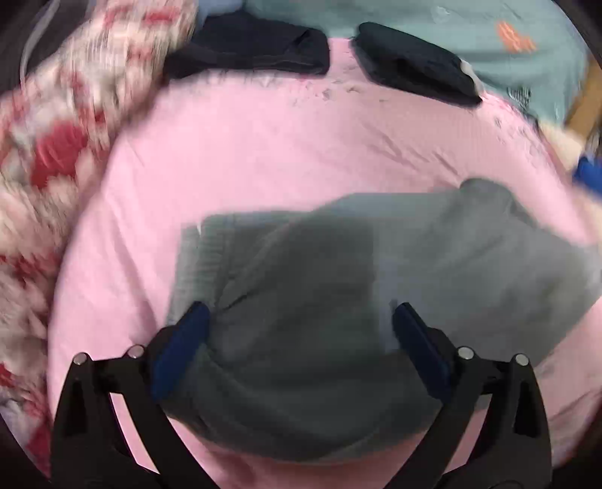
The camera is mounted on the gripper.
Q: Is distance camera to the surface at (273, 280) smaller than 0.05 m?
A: no
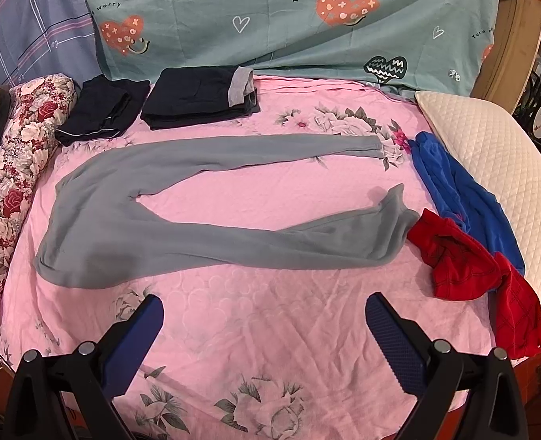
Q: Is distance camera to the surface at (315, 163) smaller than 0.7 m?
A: yes
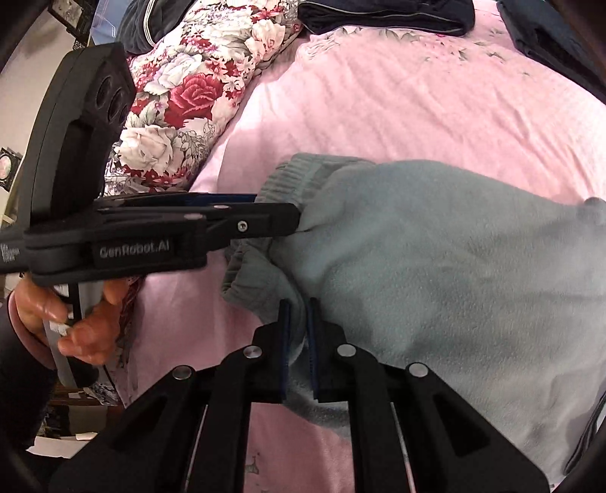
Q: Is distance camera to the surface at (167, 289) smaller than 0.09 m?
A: no
